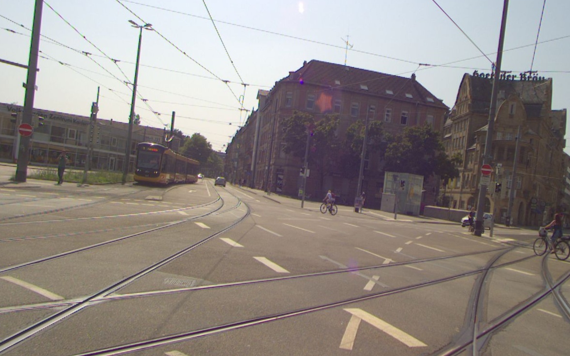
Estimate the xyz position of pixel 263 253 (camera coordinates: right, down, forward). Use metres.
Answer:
(-0.42, 1.51, 9.88)

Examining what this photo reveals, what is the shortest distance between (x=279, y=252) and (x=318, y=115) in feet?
190

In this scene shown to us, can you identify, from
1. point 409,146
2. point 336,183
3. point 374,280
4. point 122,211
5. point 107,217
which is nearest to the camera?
point 374,280

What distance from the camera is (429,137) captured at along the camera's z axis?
58.6m

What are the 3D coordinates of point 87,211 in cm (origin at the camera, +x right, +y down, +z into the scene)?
(-593, 98, 1486)

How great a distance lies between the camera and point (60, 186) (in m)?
24.6

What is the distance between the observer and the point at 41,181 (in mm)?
26386

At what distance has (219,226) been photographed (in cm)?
1499

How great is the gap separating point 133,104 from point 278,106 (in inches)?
1114

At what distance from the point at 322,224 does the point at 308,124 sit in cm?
3913

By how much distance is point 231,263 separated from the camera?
337 inches

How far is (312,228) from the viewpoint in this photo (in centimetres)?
1752

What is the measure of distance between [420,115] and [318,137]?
2190 cm

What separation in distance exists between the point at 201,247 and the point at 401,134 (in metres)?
53.7

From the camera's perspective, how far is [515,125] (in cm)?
7648

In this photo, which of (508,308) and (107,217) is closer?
(508,308)

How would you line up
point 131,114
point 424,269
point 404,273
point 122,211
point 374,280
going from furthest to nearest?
point 131,114, point 122,211, point 424,269, point 404,273, point 374,280

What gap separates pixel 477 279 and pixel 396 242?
20.1ft

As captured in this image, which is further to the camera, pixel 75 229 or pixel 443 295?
pixel 75 229

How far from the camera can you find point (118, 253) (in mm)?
8245

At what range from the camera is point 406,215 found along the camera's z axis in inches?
1862

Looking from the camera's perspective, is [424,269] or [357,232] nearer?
[424,269]

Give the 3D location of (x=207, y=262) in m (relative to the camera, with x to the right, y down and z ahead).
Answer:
(-1.34, 1.42, 8.40)
